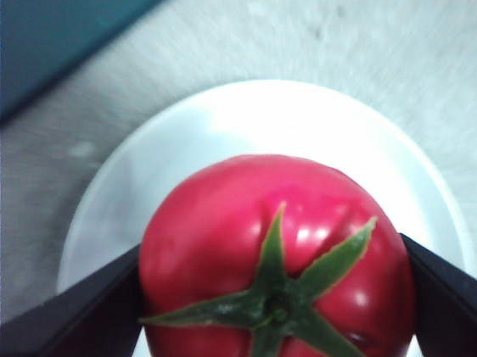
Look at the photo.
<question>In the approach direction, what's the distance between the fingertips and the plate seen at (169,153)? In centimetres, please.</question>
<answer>8 centimetres from the fingertips.</answer>
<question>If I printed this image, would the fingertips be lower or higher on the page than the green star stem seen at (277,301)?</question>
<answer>In the image, the fingertips appear higher than the green star stem seen at (277,301).</answer>
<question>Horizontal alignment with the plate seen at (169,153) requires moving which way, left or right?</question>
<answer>Left, judging by the image.</answer>
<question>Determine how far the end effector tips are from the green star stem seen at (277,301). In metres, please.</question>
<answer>Close to 0.03 metres.</answer>
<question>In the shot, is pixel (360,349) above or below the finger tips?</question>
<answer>In the shot, pixel (360,349) is below the finger tips.</answer>
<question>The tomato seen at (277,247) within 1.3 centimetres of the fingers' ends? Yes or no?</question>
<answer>no</answer>
